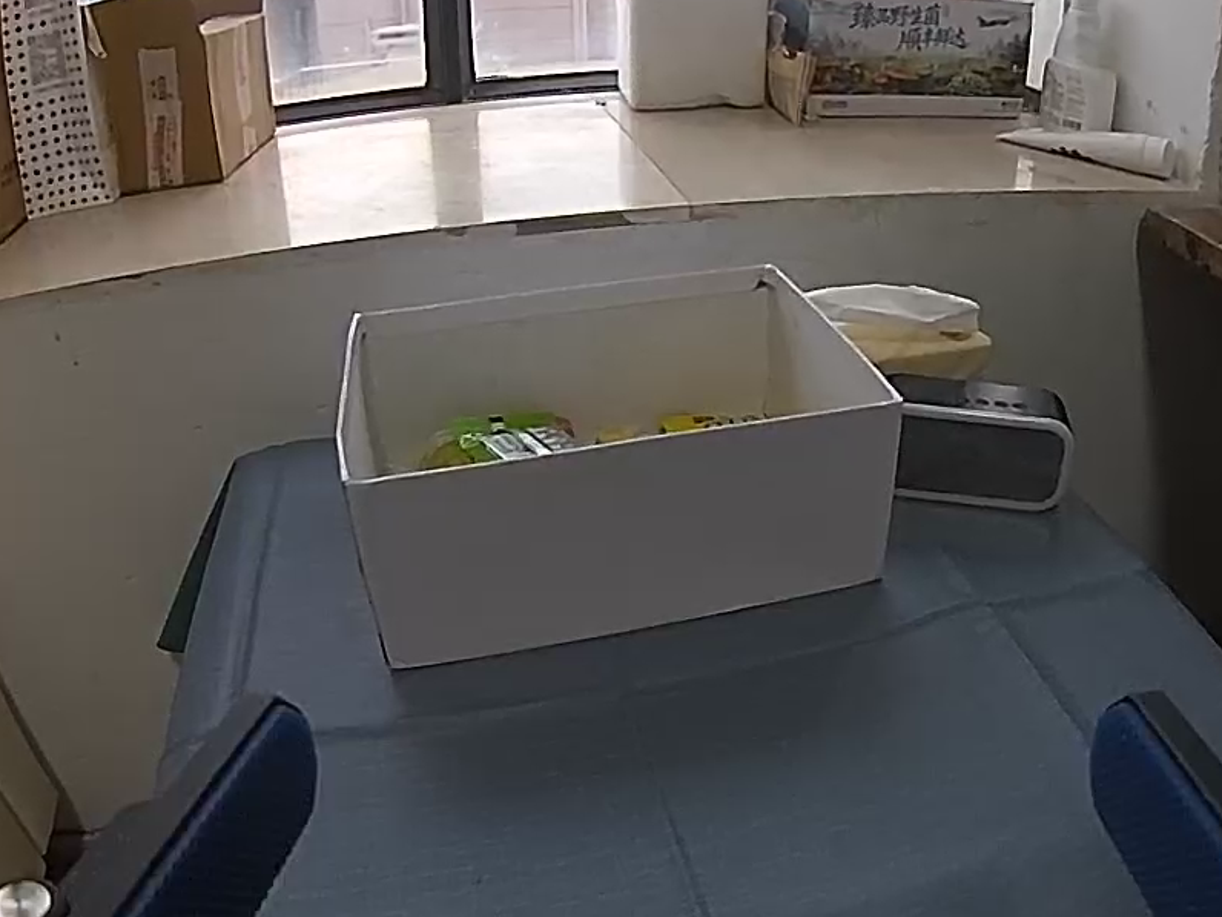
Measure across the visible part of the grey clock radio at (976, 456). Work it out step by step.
Physical size: about 8.3 cm
Endpoints: (972, 506), (984, 379)
Size in the image = sqrt((984 - 972)^2 + (506 - 379)^2) = 128 px
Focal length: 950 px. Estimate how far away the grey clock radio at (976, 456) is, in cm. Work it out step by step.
Distance from the camera = focal length * physical size / size in the image = 950 * 8.3 / 128 = 61.6 cm
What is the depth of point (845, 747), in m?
0.430
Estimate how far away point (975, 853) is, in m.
0.371
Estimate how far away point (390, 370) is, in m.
0.595
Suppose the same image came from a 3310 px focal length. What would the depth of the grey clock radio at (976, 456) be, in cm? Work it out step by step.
Distance from the camera = focal length * physical size / size in the image = 3310 * 8.3 / 128 = 214.6 cm
